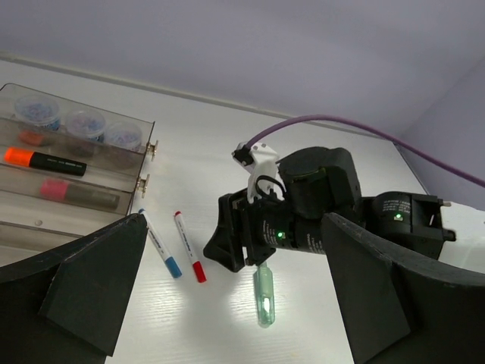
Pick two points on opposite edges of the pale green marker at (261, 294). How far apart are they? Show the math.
Real span ~ 3.1 cm
Edges: (254, 295), (273, 294)
Apparent span = sqrt((273 - 254)**2 + (295 - 294)**2) = 19 px
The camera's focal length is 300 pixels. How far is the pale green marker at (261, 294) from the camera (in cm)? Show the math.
Depth = focal length * real span / apparent span = 300 * 3.1 / 19 = 48.9 cm
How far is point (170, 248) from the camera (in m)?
0.450
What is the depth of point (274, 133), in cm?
75.0
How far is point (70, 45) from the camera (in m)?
0.601
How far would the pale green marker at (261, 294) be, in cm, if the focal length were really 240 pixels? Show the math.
Depth = focal length * real span / apparent span = 240 * 3.1 / 19 = 39.2 cm
